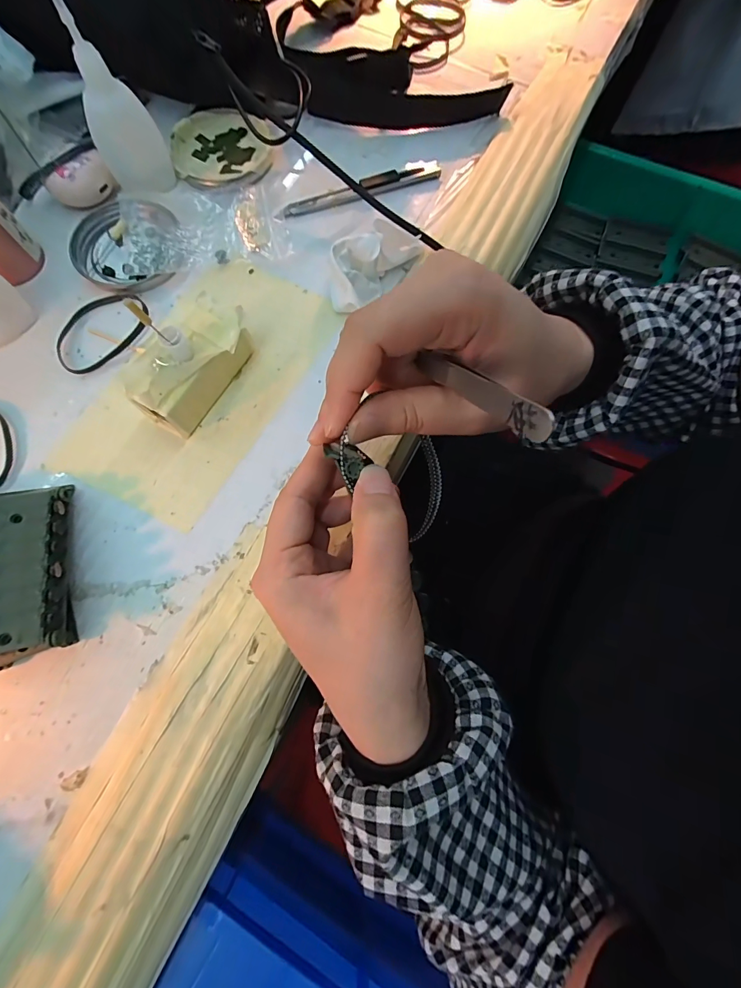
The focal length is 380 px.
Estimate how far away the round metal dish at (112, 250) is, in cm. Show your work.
Opposite edges: (87, 212), (150, 289)
Physical span ≈ 7.4 cm
Span in the image = √((150 - 87)² + (289 - 212)²) = 99 px
Depth = focal length × physical span / span in the image = 380 × 7.4 / 99 = 28.4 cm
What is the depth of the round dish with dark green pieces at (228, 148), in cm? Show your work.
Opposite edges: (170, 152), (274, 152)
Physical span ≈ 8.5 cm
Span in the image = 274 - 170 = 104 px
Depth = focal length × physical span / span in the image = 380 × 8.5 / 104 = 31.1 cm
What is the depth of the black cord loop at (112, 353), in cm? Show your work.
Opposite edges: (58, 360), (143, 301)
Physical span ≈ 7.3 cm
Span in the image = √((143 - 58)² + (360 - 301)²) = 103 px
Depth = focal length × physical span / span in the image = 380 × 7.3 / 103 = 26.9 cm
